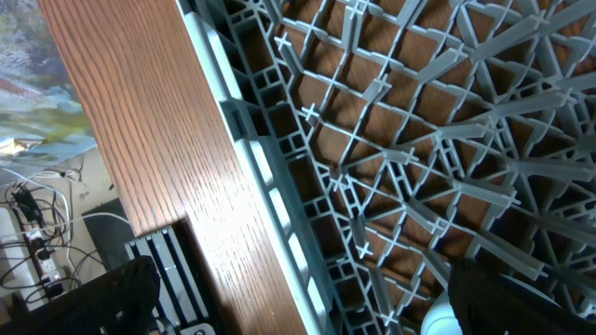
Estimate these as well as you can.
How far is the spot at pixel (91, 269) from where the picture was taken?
1335 millimeters
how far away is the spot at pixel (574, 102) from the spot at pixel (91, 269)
1669 millimeters
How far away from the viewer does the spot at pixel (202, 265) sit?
332 millimeters
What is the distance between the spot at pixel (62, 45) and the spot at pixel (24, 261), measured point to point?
1482 millimeters
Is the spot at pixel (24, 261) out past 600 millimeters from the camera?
yes
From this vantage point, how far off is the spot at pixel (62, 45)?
332 millimeters
